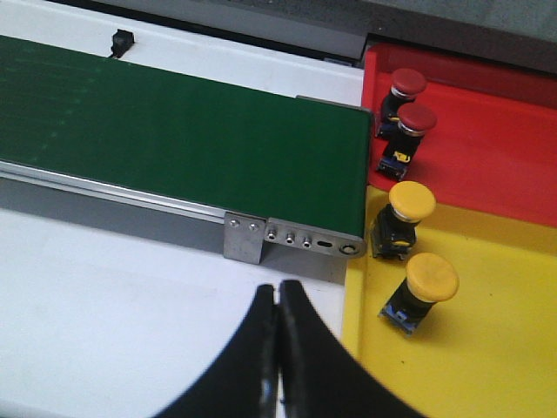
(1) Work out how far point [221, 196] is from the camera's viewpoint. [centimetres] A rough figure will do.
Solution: 34 cm.
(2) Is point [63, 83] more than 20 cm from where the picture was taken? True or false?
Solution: True.
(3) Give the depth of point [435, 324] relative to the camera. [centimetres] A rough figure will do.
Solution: 36 cm.
